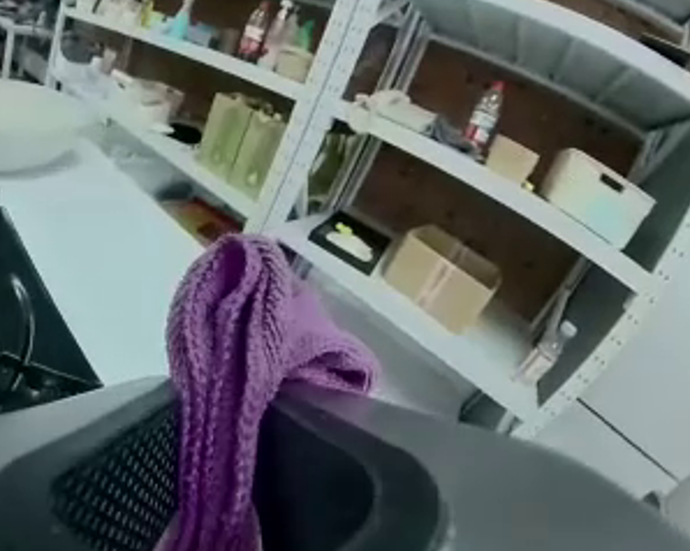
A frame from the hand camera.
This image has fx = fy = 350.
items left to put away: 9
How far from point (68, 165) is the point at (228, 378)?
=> About 57.3 centimeters.
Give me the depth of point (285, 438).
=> About 8.9 centimeters from the camera.
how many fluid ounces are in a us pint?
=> there are 16 us fluid ounces in a us pint.
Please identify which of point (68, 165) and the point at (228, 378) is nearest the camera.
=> The point at (228, 378) sits closer.
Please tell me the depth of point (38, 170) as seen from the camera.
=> Looks like 38.0 centimeters.
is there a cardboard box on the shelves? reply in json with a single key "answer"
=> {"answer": "yes"}
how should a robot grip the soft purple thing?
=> pinch a fold firmly, then lift slowly
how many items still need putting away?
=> 9 items
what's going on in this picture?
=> a purple knitted cloth is held up in front of a dark gripper, with a white counter and white metal shelves of boxes and bottles behind it.
